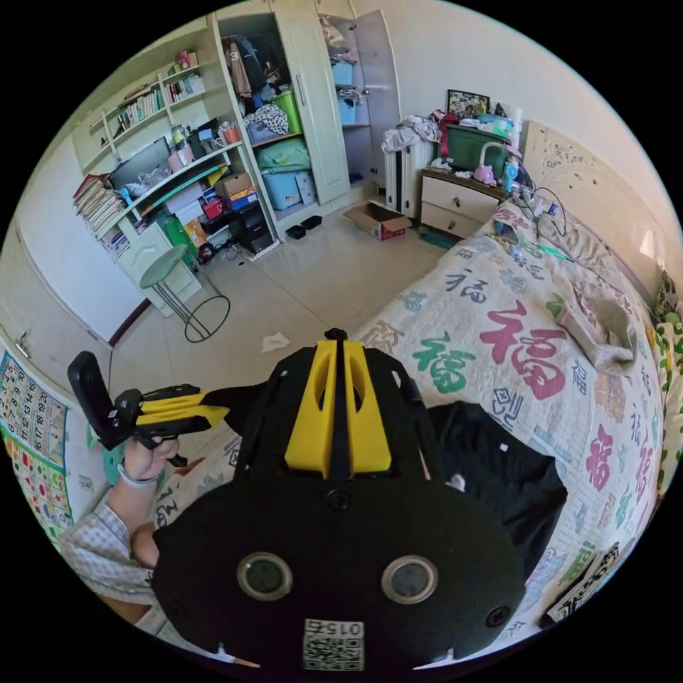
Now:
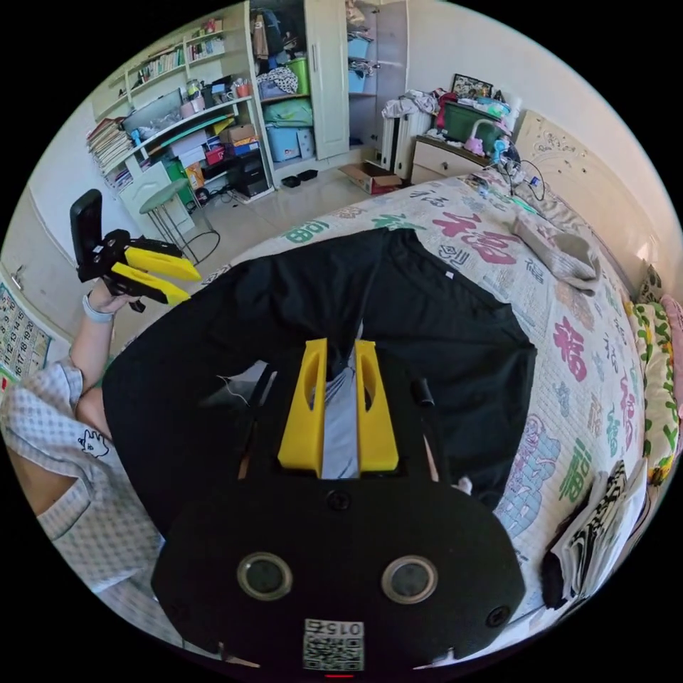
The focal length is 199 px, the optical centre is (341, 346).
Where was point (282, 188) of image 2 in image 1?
[287, 241]
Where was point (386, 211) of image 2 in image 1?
[427, 331]
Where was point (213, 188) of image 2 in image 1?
[217, 243]
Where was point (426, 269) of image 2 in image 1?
[480, 446]
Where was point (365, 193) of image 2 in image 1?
[374, 238]
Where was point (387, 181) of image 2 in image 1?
[396, 225]
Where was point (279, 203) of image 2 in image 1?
[287, 256]
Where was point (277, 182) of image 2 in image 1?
[282, 234]
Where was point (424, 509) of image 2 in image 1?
on the gripper
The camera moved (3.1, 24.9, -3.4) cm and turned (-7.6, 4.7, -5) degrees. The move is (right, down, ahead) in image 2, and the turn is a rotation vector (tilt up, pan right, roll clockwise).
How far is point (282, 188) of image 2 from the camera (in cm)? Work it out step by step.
Same point in image 1: (287, 241)
Lens distortion: too large to triangulate
Depth by eye ~ 138.5 cm
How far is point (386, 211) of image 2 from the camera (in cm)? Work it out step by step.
Same point in image 1: (427, 331)
Lens distortion: too large to triangulate
Depth by eye ~ 39.5 cm
